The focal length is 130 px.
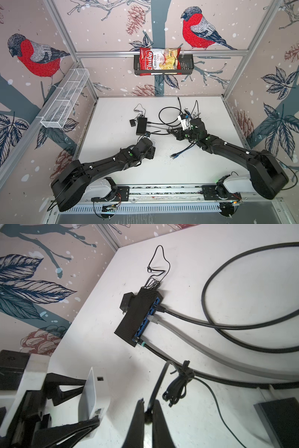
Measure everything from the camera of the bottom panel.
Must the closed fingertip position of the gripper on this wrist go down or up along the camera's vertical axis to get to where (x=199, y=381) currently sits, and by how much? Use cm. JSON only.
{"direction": "down", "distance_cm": 2.1}

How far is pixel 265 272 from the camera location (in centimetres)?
22.3

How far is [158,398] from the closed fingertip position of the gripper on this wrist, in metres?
0.151

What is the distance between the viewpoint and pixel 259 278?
224mm

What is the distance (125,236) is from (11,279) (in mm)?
500

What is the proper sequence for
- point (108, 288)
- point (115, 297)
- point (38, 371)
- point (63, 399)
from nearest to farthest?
point (38, 371) → point (63, 399) → point (115, 297) → point (108, 288)

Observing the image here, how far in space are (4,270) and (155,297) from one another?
573mm

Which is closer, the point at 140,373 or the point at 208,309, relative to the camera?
the point at 208,309

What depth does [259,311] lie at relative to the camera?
8.01 inches

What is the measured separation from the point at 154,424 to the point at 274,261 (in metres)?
0.314

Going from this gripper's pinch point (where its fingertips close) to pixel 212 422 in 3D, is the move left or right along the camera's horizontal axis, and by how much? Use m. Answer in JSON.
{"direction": "right", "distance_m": 0.091}

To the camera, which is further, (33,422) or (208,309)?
(208,309)

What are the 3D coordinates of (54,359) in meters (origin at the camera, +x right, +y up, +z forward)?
(-0.400, -0.094, 0.526)

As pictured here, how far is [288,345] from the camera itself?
17.0 centimetres

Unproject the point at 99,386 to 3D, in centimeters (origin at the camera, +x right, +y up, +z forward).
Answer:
(-8.0, -7.5, 20.1)

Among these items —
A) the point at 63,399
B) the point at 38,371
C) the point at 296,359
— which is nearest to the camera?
the point at 38,371

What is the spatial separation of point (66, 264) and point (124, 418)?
2.128 feet

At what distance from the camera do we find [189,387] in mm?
213

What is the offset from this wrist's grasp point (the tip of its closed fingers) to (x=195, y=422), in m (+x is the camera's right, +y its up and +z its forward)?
(0.071, -0.072, 0.095)

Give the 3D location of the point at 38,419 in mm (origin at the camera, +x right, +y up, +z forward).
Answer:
(-155, -109, 175)

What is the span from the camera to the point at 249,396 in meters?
0.171

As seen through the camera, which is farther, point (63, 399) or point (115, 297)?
point (115, 297)

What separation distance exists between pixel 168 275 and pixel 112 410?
34.9 cm

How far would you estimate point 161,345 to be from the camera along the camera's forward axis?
0.906 ft

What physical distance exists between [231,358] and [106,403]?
0.203m

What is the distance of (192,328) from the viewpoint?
25.3 centimetres

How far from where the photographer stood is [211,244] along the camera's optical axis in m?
0.316
